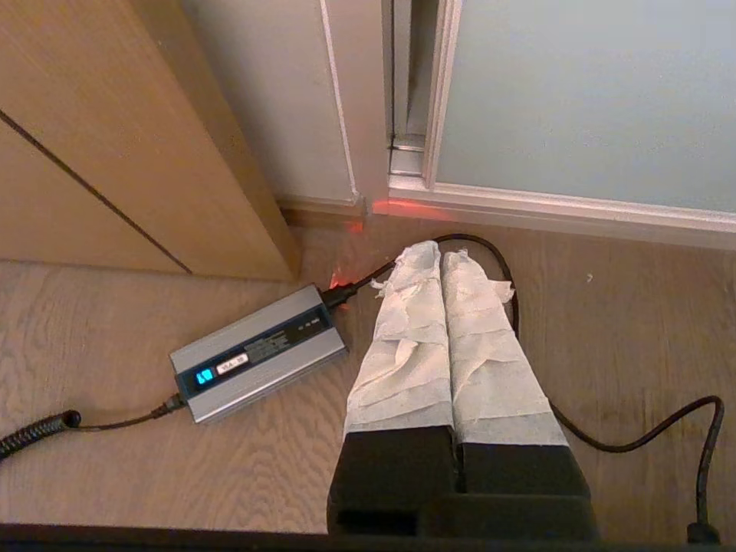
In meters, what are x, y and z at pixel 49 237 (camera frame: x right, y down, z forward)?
(-0.421, -0.051, 0.675)

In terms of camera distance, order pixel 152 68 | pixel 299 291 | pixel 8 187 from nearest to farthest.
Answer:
pixel 152 68 → pixel 8 187 → pixel 299 291

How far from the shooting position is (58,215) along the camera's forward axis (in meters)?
0.60

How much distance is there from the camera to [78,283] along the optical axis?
79.8 cm

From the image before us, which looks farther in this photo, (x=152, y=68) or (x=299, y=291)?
(x=299, y=291)

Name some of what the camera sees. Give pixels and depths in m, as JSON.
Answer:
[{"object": "wooden panel", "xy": [65, 129], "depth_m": 0.419}, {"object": "silver-grey power brick", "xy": [256, 353], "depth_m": 0.694}]

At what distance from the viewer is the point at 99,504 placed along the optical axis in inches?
27.62

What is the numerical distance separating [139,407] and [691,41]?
2.647ft

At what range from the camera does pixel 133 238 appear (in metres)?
0.65

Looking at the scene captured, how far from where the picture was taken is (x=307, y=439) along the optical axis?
710mm

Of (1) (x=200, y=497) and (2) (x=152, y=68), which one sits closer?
(2) (x=152, y=68)

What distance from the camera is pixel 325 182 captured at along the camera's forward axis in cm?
71.1

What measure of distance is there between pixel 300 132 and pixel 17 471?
62.7 centimetres

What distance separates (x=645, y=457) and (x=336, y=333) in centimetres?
46.8

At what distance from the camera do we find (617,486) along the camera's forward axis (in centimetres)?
67.4

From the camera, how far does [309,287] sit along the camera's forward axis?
72.1 centimetres

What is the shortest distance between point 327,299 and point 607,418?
43.8cm

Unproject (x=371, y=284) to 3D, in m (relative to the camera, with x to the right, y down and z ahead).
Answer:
(0.004, 0.012, 0.764)
